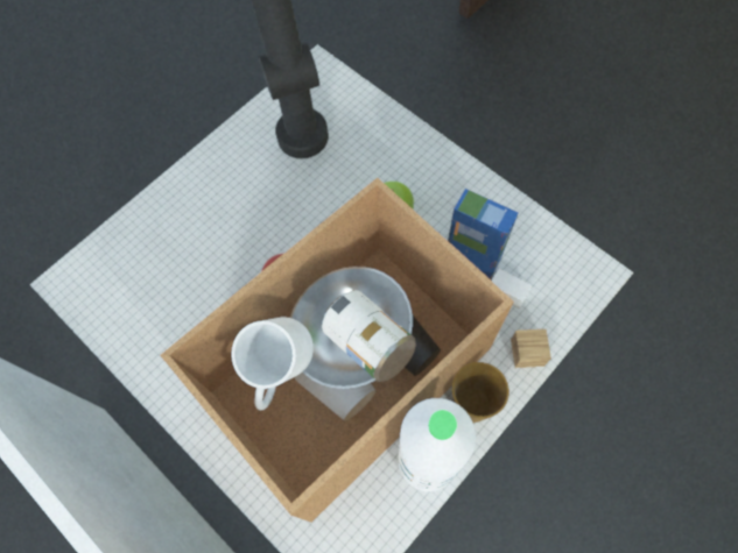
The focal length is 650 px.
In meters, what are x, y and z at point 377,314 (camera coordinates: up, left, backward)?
(-0.050, -0.011, -0.849)

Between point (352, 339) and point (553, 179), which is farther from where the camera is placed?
point (553, 179)

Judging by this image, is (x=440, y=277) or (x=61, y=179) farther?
(x=61, y=179)

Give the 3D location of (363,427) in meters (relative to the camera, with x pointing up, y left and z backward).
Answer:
(-0.232, 0.009, -1.010)

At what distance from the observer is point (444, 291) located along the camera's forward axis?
1.010 m

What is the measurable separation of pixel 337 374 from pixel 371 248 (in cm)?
25.0

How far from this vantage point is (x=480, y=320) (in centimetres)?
97.2

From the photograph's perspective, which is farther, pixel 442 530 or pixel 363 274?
pixel 442 530

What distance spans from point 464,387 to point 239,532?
80.3 centimetres

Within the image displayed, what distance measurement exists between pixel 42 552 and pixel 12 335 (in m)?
0.554

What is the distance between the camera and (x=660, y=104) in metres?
1.955

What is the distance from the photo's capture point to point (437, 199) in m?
1.162

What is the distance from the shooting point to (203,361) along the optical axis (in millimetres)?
929

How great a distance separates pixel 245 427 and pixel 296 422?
7.9cm

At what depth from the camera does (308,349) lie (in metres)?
0.891

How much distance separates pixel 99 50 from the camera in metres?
2.098

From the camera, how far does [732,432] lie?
1585 millimetres
